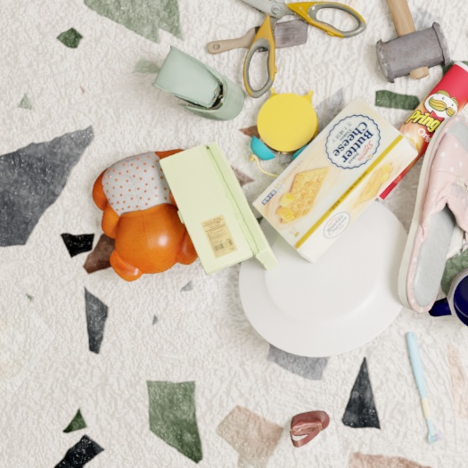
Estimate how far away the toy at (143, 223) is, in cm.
115.0
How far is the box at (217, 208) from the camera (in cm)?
109.5
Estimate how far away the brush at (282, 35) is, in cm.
117.9
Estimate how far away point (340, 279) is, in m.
1.088
